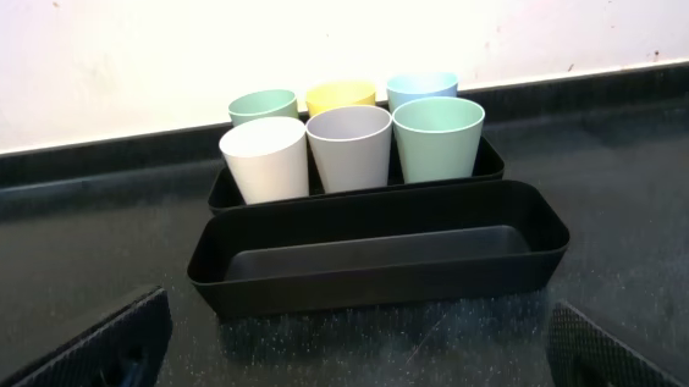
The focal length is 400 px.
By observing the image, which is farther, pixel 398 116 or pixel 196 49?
pixel 196 49

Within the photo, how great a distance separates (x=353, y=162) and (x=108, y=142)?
0.35 m

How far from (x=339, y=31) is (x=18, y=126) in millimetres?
427

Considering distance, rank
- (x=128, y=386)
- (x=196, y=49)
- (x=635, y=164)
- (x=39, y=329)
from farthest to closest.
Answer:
1. (x=196, y=49)
2. (x=635, y=164)
3. (x=39, y=329)
4. (x=128, y=386)

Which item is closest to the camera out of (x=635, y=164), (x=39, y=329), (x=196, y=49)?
(x=39, y=329)

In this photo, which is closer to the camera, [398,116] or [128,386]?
[128,386]

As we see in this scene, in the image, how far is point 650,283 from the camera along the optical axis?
0.906 feet

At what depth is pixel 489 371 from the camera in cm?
23.4

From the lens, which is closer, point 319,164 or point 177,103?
point 319,164

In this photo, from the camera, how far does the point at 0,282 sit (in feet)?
1.18

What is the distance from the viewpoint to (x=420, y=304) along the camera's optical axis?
283 mm

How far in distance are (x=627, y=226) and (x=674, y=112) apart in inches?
10.36

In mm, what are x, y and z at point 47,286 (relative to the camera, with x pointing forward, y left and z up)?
(347, 267, -83)

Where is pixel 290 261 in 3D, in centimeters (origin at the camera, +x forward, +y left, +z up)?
(33.4, 4.6, -5.8)

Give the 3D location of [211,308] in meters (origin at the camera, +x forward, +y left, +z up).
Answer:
(0.282, 0.095, -0.083)

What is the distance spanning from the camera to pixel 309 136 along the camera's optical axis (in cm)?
34.6

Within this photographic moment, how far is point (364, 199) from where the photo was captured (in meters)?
0.33

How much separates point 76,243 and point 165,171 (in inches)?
5.68

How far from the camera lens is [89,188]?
0.50 meters

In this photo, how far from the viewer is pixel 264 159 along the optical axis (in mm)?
323

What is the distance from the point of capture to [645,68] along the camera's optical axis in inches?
18.95

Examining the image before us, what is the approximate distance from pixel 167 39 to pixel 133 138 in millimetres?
134

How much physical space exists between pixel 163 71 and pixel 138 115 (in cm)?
7.0
